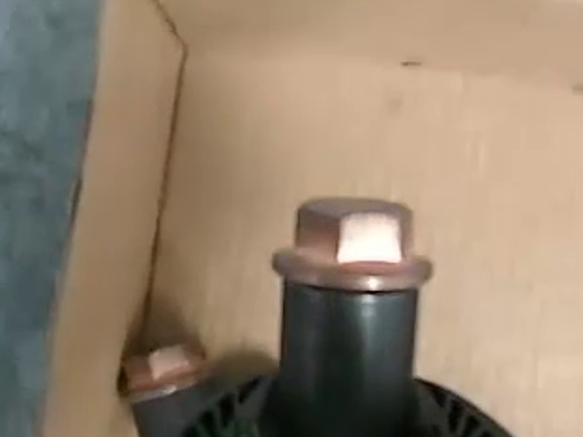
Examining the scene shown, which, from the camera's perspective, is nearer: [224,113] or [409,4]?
[409,4]

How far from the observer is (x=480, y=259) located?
0.617ft

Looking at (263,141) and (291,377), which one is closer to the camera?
(291,377)

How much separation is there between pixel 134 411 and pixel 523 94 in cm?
11.1

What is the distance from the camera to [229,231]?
196 mm

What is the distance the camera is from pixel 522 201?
18.8 cm

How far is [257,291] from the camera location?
19.3 centimetres

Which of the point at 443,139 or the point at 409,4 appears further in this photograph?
the point at 443,139

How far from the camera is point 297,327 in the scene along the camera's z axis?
0.11 meters

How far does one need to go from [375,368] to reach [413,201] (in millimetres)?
85

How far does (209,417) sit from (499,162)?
0.10 meters

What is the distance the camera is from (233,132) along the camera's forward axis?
0.651 ft

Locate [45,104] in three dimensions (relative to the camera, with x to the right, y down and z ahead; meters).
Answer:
(-0.056, -0.026, 0.205)

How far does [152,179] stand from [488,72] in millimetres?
79

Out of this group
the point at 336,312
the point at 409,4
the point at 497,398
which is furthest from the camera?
the point at 497,398

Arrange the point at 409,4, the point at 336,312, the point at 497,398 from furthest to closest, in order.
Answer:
the point at 497,398
the point at 409,4
the point at 336,312

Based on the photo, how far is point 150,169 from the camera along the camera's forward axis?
18.6 cm

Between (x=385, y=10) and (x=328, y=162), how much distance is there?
0.04 meters

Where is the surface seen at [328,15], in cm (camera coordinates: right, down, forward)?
(0.8, -4.1, 17.5)

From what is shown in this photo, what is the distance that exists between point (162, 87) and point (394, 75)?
0.05 metres

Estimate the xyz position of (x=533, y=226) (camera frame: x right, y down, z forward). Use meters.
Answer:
(0.055, 0.002, 0.187)

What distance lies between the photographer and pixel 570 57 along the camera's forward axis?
17.2 cm

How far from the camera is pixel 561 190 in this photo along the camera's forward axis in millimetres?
188
